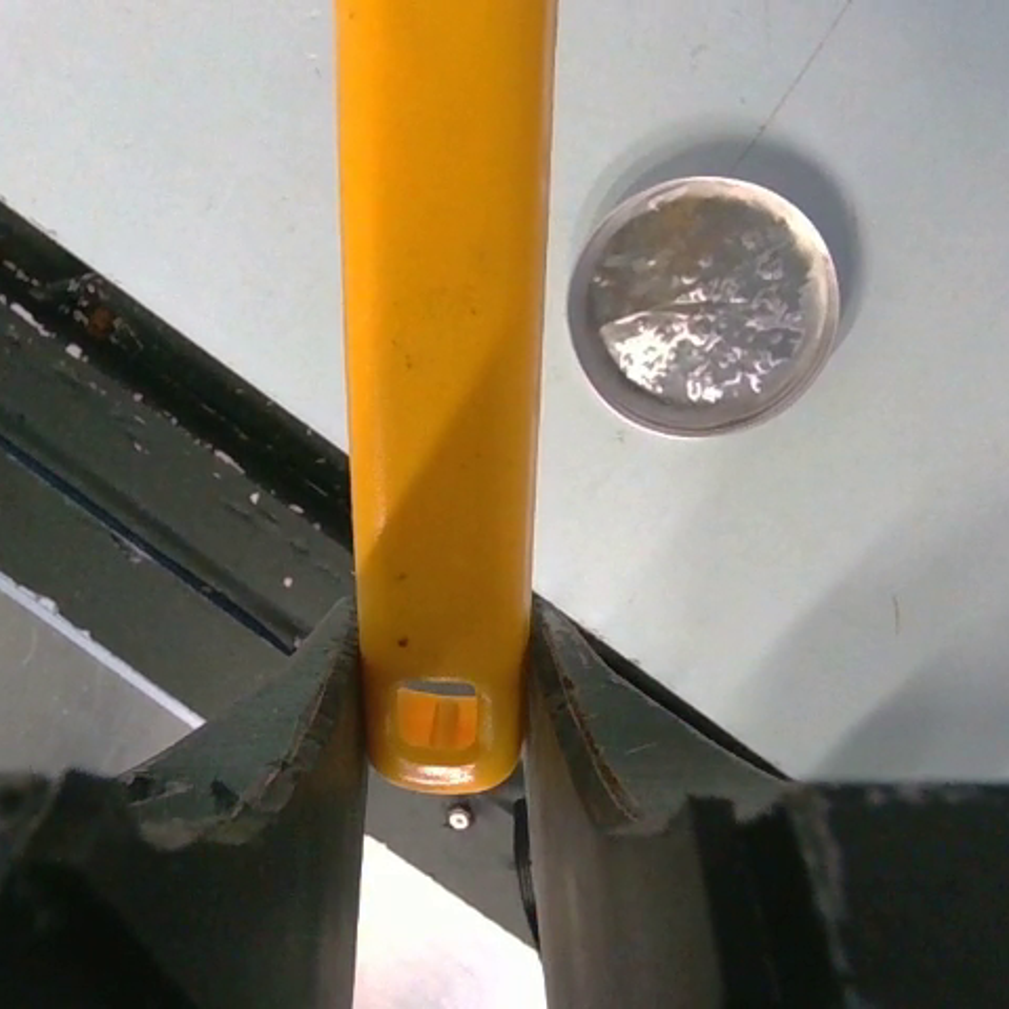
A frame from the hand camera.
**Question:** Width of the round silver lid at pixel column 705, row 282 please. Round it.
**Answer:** approximately 9 centimetres

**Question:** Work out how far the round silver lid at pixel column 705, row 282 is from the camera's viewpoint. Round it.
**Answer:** approximately 30 centimetres

